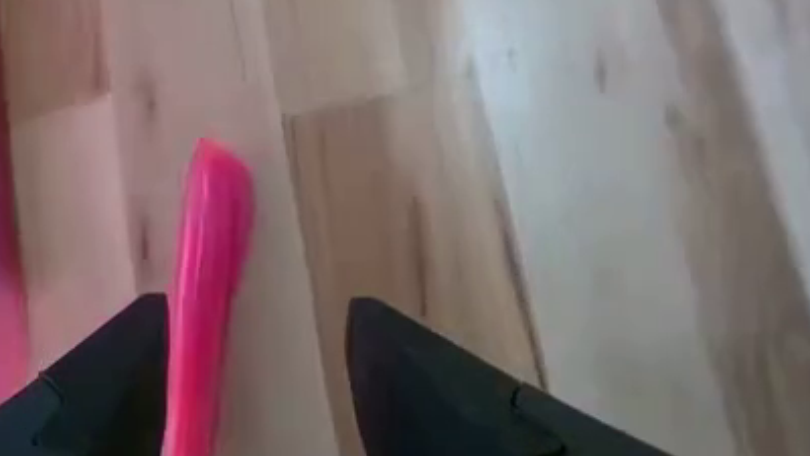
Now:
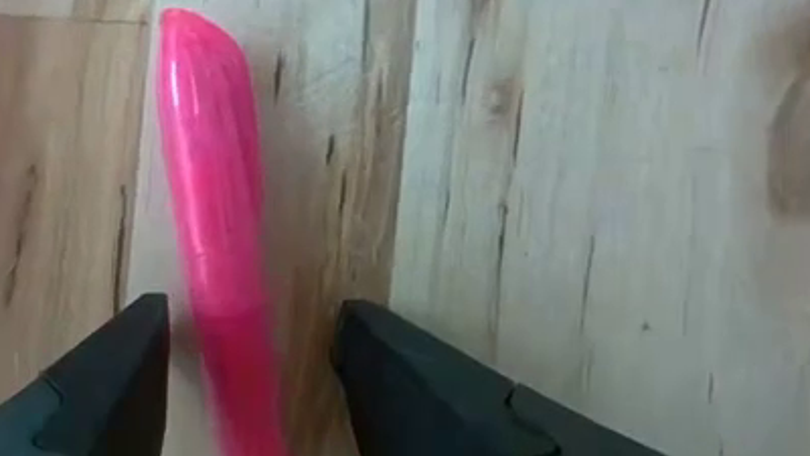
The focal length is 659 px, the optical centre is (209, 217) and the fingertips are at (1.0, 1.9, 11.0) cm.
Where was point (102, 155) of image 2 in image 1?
[469, 180]
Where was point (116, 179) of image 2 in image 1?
[488, 196]
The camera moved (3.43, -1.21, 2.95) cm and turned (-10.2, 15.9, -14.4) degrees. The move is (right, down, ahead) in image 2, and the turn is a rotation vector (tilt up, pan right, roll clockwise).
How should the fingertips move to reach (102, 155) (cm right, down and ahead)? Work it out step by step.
Same point in image 1: (469, 180)
Lens distortion: small
With the camera's turn undone = (469, 180) rotated by (10.2, -15.9, 14.4) degrees = (293, 108)
Shift in x = 293 - 102 = 191 px
Pixels from centre = 293 - 209 = 84 px
Depth = (focal length × move right - pixels from centre × move ahead) / shift = (659 × 3.43 - 84 × 2.95) / 191 = (2260.37 - 247.8) / 191 = 2012.57 / 191 = 10.5 cm
Right of the camera = (x - centre x) × depth / focal length = (102 - 209) × 10.5 / 659 = -1.7 cm
Down from the camera = (y - centre y) × depth / focal length = (155 - 217) × 10.5 / 659 = -1.0 cm
Offset = (right, down, depth) - fingertips = (-1.7, -1.0, 10.5) - (1.0, 1.9, 11.0) = (-2.7, -2.9, -0.5) cm
If I closed now, would that point be between the fingertips? no
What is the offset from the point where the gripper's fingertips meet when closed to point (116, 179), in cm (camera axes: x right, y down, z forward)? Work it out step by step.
Same point in image 1: (488, 196)
Lens distortion: small
With the camera's turn undone = (488, 196) rotated by (10.2, -15.9, 14.4) degrees = (305, 128)
Shift in x = 305 - 116 = 189 px
Pixels from centre = 305 - 209 = 96 px
Depth = (focal length × move right - pixels from centre × move ahead) / shift = (659 × 3.43 - 96 × 2.95) / 189 = (2260.37 - 283.2) / 189 = 1977.17 / 189 = 10.5 cm
Right of the camera = (x - centre x) × depth / focal length = (116 - 209) × 10.5 / 659 = -1.5 cm
Down from the camera = (y - centre y) × depth / focal length = (179 - 217) × 10.5 / 659 = -0.6 cm
Offset = (right, down, depth) - fingertips = (-1.5, -0.6, 10.5) - (1.0, 1.9, 11.0) = (-2.5, -2.5, -0.5) cm
If I closed now, would that point be between the fingertips? no
